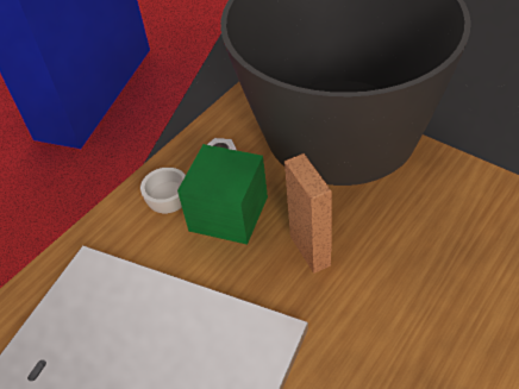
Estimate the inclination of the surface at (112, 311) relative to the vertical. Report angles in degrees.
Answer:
90
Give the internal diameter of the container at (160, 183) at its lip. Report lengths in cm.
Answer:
3
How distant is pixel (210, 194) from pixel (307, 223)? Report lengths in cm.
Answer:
8
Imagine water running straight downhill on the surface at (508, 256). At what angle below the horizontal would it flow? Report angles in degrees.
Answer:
0
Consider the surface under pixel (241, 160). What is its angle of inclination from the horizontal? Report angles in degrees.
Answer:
0
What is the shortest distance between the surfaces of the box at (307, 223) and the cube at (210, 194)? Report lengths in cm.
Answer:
3
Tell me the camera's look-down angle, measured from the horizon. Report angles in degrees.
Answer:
49
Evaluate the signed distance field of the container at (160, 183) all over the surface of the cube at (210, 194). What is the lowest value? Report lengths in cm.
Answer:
1
